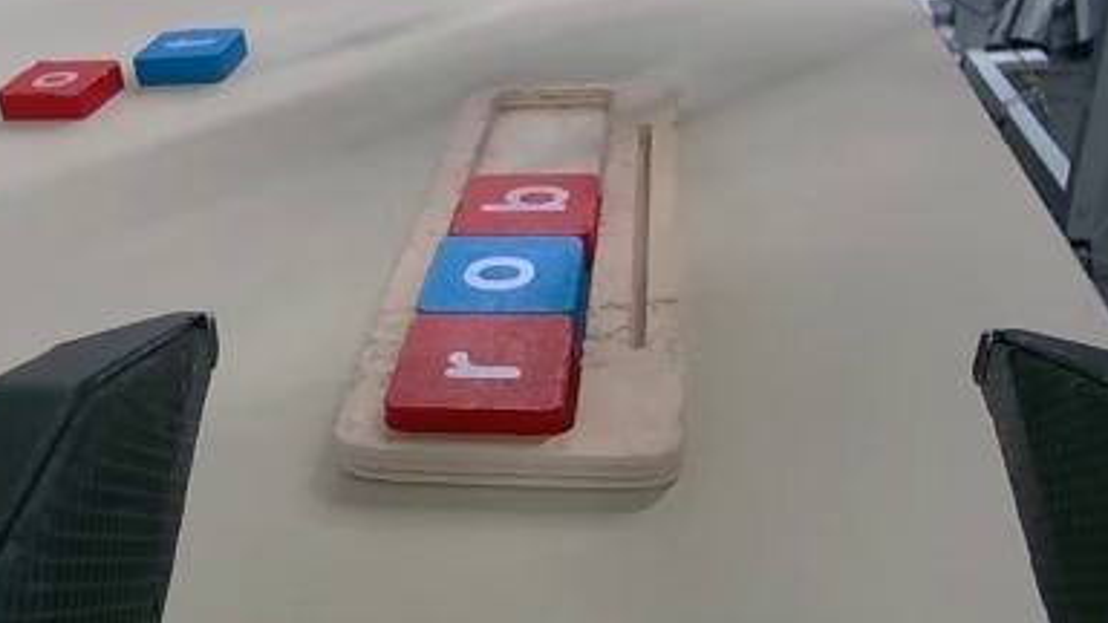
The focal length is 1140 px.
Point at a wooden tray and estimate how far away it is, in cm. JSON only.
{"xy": [621, 442], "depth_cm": 19.0}
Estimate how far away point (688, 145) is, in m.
0.31
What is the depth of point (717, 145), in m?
0.31
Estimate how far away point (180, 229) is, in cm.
28.8
